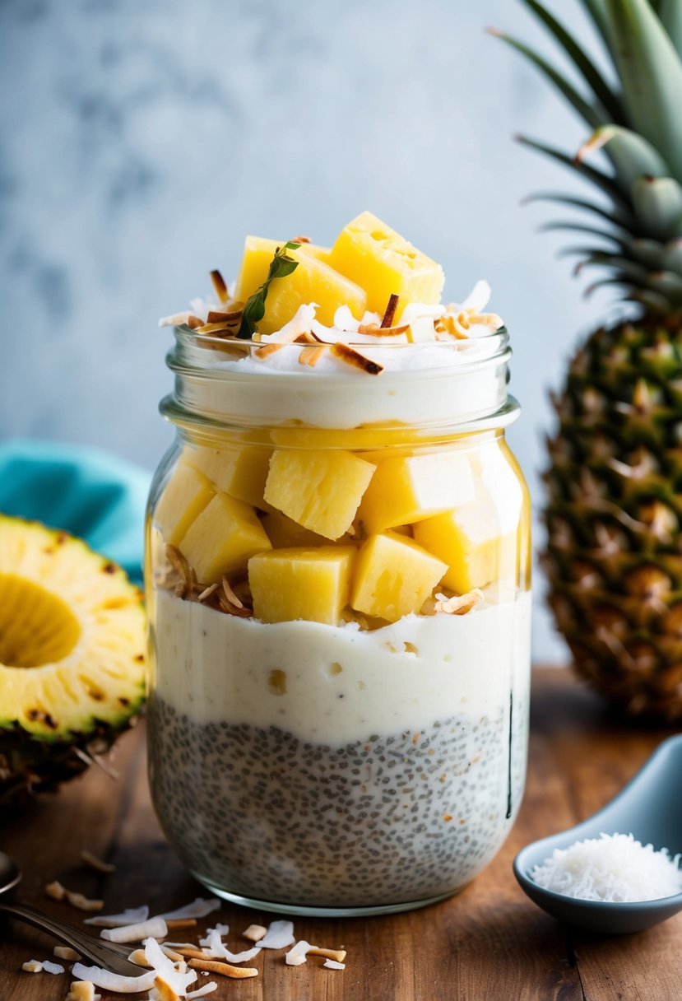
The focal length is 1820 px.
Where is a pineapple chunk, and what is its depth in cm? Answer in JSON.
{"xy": [296, 286], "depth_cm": 39.4}
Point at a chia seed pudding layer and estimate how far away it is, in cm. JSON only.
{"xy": [337, 805], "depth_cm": 40.1}
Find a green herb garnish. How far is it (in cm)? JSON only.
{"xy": [262, 292], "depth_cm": 39.5}
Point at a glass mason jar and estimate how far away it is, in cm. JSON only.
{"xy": [338, 625], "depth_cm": 38.8}
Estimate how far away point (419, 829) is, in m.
0.407
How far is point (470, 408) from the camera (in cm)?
40.3
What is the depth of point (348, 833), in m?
0.402
